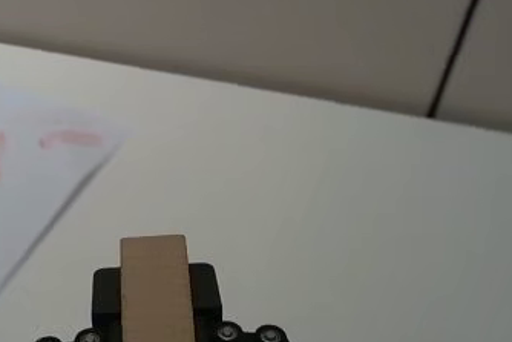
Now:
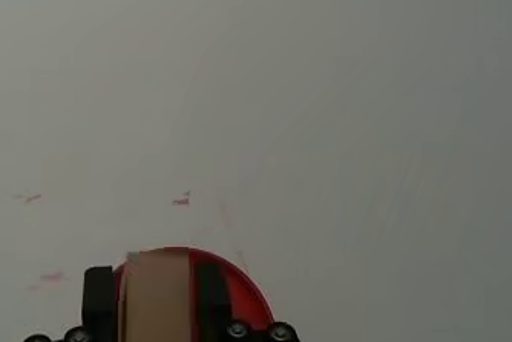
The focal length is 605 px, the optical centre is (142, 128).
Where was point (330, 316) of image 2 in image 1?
out of view
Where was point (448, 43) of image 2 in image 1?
[503, 262]
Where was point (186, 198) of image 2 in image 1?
out of view
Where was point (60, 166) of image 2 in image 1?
out of view
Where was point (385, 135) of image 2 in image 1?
out of view
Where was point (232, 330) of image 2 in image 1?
on the gripper
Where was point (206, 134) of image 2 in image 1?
out of view
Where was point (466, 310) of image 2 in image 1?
out of view
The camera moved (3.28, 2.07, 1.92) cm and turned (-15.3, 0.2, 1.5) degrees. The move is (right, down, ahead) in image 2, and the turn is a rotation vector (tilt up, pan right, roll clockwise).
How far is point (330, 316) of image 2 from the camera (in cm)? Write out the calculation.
In image 1: out of view, so can't triangulate
Depth by eye ≈ 20.5 cm
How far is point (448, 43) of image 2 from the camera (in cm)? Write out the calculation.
In image 1: (503, 262)
Lens distortion: too large to triangulate
Depth by eye ≈ 27.3 cm
